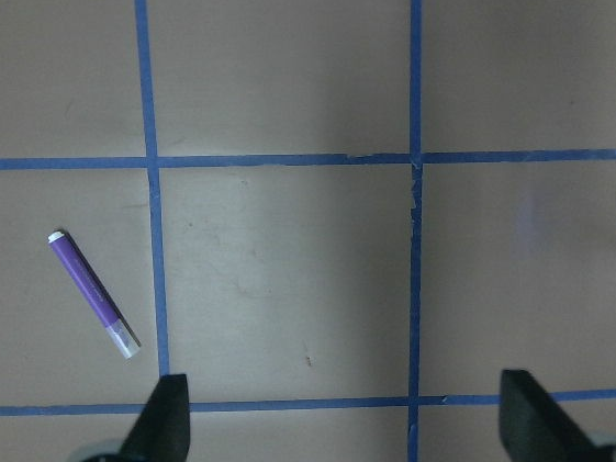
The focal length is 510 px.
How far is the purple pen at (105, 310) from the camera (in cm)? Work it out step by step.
Real size ≈ 13.4 cm
Endpoints: (54, 233), (134, 354)
Size in the image = √((134 - 54)² + (354 - 233)²) = 145 px
Distance from the camera = focal length × real size / size in the image = 510 × 13.4 / 145 = 47.1 cm
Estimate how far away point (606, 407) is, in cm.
50.9
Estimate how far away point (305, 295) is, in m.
0.483
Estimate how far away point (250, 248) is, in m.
0.475
